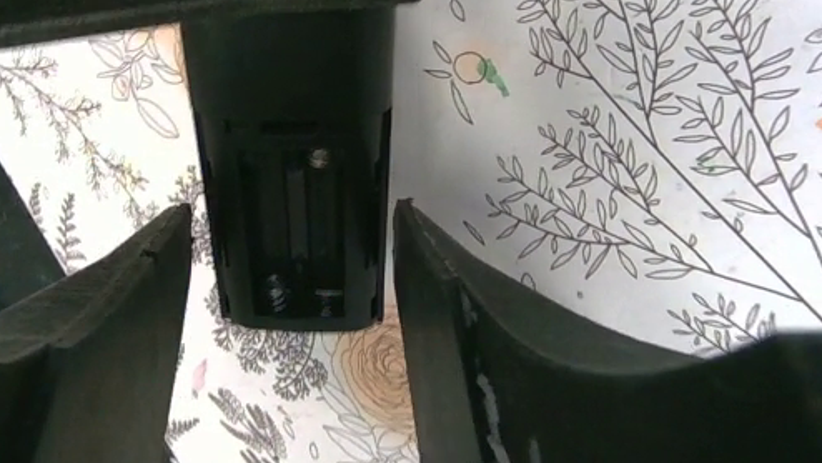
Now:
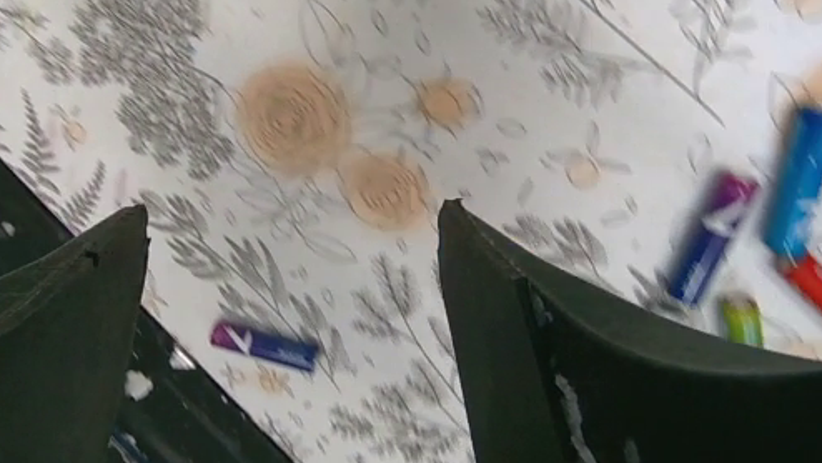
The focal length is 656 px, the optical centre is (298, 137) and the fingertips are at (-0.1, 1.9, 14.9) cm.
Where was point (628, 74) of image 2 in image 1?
out of view
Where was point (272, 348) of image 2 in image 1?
out of view
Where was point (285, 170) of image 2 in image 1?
[385, 422]
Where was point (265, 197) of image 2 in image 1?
[356, 442]
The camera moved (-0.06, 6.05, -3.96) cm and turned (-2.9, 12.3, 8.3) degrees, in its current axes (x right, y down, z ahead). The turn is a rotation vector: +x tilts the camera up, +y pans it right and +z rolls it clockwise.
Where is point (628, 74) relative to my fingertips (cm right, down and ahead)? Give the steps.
Match in image 1: out of view, so can't triangulate
Estimated depth ≈ 19.6 cm
Right of the camera = (x − centre x) × depth ÷ focal length = (628 − 298) × 19.6 ÷ 656 = 9.9 cm
Down from the camera = (y − centre y) × depth ÷ focal length = (74 − 137) × 19.6 ÷ 656 = -1.9 cm
Offset = (right, down, depth) − fingertips = (9.9, -1.9, 19.6) − (-0.1, 1.9, 14.9) = (10.0, -3.8, 4.7) cm
Between the fingers? no
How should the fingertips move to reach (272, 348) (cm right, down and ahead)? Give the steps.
Match in image 1: out of view, so can't triangulate
Estimated depth ≈ 25.2 cm
Right of the camera = (x − centre x) × depth ÷ focal length = (272 − 298) × 25.2 ÷ 656 = -1.0 cm
Down from the camera = (y − centre y) × depth ÷ focal length = (348 − 137) × 25.2 ÷ 656 = 8.1 cm
Offset = (right, down, depth) − fingertips = (-1.0, 8.1, 25.2) − (-0.1, 1.9, 14.9) = (-0.9, 6.2, 10.3) cm
Between the fingers? no
